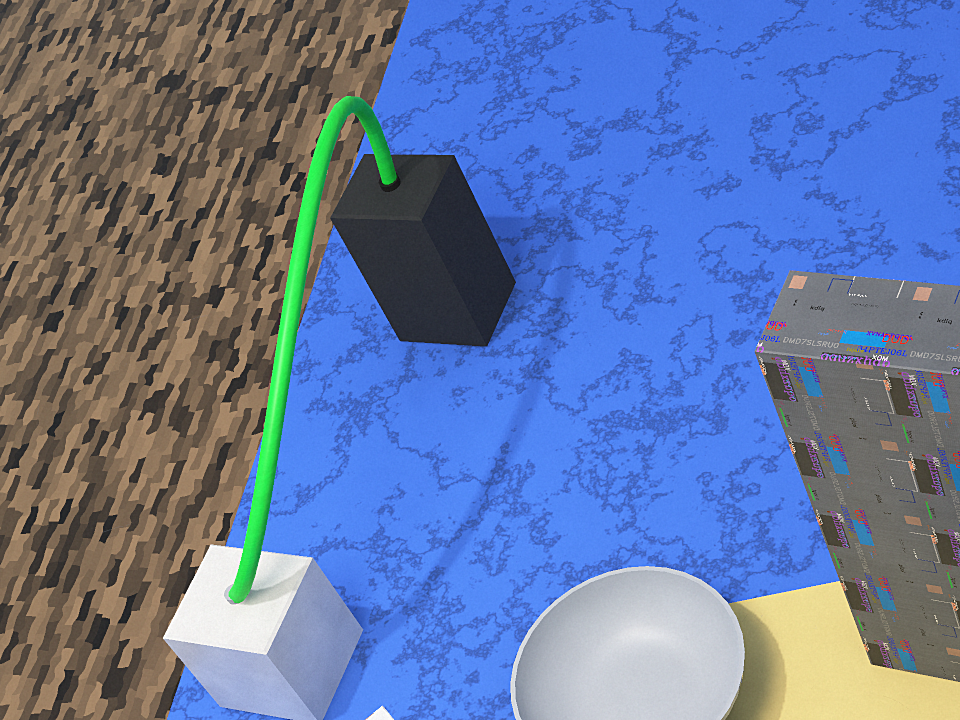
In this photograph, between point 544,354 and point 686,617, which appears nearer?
point 686,617

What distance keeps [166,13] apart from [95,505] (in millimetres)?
1121

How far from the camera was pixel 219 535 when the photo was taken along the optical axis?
257.1cm

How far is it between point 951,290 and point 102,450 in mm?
1990

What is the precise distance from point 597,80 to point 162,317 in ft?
4.729

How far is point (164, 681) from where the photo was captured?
2.438 m

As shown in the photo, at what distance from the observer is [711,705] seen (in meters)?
1.158

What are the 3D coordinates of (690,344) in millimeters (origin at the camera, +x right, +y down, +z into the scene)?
(148, -11, 1368)

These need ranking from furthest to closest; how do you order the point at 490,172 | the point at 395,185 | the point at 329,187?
1. the point at 329,187
2. the point at 490,172
3. the point at 395,185

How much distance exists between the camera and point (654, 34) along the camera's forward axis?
5.275ft

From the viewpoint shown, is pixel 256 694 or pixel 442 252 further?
pixel 442 252

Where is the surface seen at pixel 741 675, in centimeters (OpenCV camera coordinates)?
(15.2, 18.4, 113.0)

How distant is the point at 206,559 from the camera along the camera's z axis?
1268 mm

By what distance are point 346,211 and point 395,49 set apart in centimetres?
38.8

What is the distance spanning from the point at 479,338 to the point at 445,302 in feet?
0.136

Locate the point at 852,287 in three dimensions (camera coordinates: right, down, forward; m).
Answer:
(0.183, -0.036, 0.952)

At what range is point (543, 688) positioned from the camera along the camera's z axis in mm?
1196

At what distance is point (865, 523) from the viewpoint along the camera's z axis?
1.029 m

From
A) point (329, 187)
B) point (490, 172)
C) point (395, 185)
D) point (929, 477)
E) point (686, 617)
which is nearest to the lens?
point (929, 477)

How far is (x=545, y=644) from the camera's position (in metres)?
1.208

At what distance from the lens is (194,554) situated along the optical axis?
8.413ft

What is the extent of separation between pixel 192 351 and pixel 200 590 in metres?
1.607
